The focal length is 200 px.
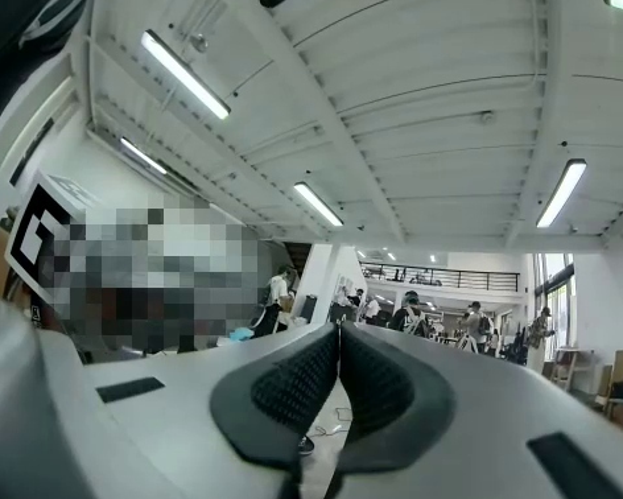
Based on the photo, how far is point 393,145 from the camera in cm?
200.6

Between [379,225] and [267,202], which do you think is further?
[267,202]

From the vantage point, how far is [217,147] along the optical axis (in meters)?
3.04

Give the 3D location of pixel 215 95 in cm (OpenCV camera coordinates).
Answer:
(-109.5, -160.5, 172.4)

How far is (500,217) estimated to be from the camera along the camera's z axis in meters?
2.34

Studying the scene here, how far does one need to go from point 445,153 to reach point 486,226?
194.2 cm

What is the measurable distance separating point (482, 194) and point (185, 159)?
227.96 inches

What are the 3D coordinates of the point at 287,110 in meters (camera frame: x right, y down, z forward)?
(-0.333, -1.623, 2.037)

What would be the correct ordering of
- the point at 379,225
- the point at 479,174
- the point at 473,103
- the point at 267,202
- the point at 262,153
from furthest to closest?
the point at 267,202 → the point at 379,225 → the point at 262,153 → the point at 479,174 → the point at 473,103

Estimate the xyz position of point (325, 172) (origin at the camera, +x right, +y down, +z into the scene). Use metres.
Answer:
(0.199, -1.193, 2.946)

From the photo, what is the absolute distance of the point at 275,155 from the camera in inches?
115.69

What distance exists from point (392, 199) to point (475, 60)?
2.34 m

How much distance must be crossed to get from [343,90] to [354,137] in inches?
24.54

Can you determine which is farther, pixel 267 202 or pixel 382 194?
pixel 267 202

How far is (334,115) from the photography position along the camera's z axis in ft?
6.00

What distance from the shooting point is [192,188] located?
16.766 feet

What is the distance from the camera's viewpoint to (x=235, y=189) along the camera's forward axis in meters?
4.66

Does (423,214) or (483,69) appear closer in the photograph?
(483,69)

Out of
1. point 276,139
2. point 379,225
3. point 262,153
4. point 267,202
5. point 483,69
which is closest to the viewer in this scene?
point 483,69

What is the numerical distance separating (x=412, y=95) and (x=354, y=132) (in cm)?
80.2

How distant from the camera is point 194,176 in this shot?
4.54 meters

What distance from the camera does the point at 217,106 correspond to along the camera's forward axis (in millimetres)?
1808

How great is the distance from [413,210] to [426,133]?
64.38 inches
